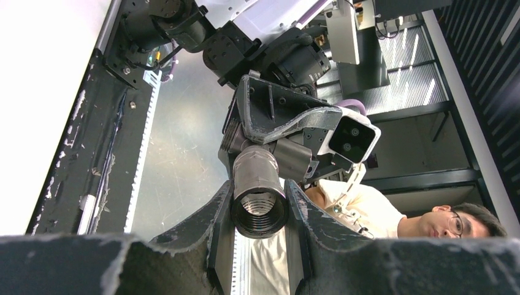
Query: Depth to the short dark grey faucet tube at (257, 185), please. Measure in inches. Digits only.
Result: 4.5
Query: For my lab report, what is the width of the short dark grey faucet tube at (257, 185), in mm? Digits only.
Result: 22
